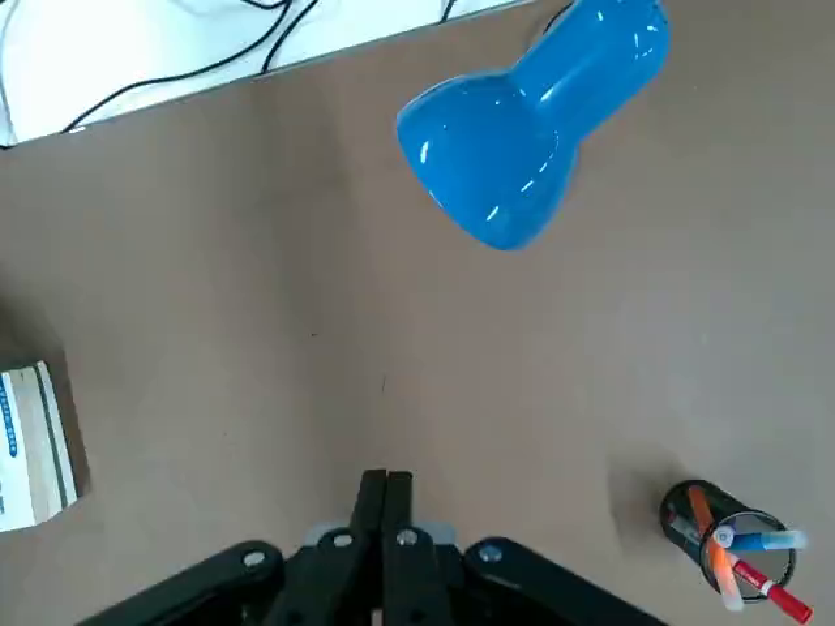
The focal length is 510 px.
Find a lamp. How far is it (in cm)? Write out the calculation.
Location: (535, 124)
Edges: (430, 195), (668, 50)
Apparent span = √((668 − 430)² + (195 − 50)²) = 279 px
True span ≈ 13.1 cm
Distance from the camera = focal length × true span ÷ apparent span = 510 × 13.1 ÷ 279 = 23.9 cm
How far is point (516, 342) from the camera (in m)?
0.57
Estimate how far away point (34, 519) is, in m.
0.54
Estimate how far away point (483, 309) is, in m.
0.57
